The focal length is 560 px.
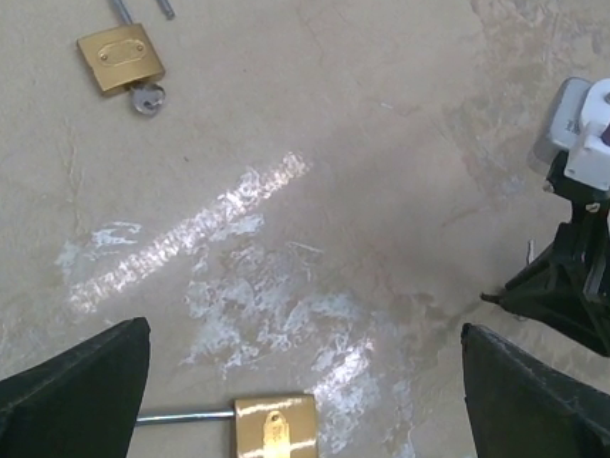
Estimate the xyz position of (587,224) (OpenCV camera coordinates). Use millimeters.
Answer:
(134, -2, 254)

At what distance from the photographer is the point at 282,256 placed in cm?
32.8

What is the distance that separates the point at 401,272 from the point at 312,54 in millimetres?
152

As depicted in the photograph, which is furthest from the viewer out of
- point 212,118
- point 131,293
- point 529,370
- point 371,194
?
point 371,194

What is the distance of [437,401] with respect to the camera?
345mm

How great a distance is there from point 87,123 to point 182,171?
5.6 cm

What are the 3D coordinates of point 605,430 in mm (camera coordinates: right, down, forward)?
(43, 29, 76)

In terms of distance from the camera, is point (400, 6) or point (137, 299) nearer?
point (137, 299)

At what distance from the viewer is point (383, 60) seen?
380mm

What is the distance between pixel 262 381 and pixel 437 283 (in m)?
0.132

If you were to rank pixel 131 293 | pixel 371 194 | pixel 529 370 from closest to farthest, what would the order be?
pixel 529 370
pixel 131 293
pixel 371 194

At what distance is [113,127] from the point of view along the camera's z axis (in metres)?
0.309

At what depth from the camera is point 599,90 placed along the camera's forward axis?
0.733ft

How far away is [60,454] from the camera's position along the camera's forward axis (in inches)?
3.93

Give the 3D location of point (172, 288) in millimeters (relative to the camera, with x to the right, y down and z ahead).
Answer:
(-71, 32, 304)

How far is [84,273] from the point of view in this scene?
0.290m

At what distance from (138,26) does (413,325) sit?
23.9 centimetres

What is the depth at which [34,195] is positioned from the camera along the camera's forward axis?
28.9 cm

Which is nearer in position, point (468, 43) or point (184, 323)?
point (184, 323)

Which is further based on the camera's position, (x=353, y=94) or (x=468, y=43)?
(x=468, y=43)

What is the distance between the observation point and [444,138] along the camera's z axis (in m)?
0.385

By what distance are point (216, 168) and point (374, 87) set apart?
0.409ft

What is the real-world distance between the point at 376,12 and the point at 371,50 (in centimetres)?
3.0
